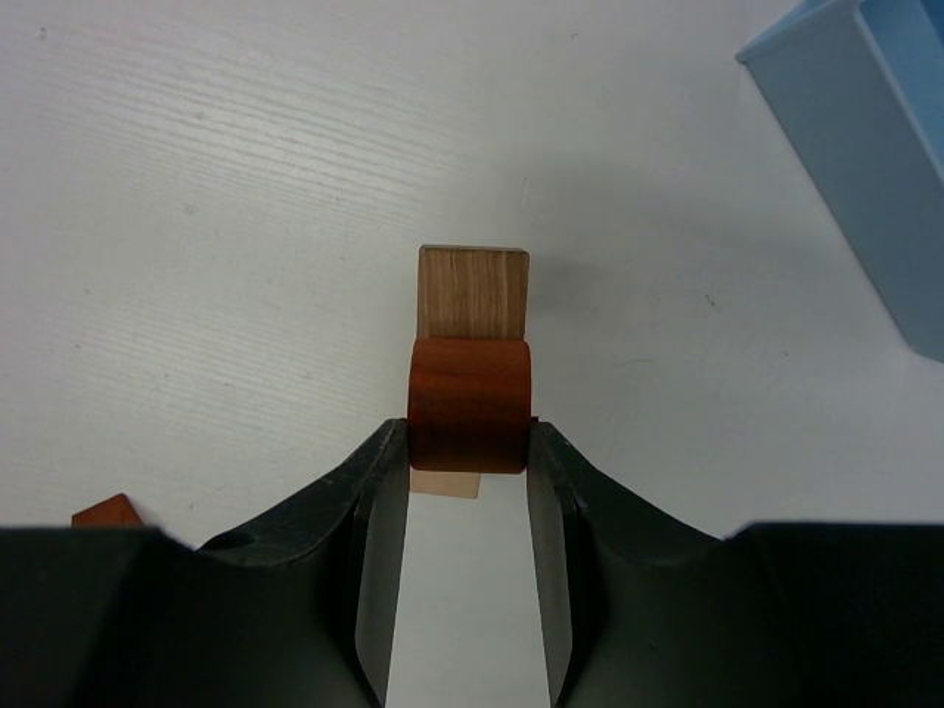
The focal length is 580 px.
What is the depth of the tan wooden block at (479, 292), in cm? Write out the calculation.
True size ≈ 3.0 cm
Edge pixels: (417, 291), (526, 294)
Apparent size = sqrt((526 - 417)^2 + (294 - 291)^2) = 109 px
Distance from the camera = focal length * true size / apparent size = 580 * 3.0 / 109 = 16.0 cm
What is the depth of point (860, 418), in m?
0.28
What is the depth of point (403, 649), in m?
0.31
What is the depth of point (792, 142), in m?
0.25
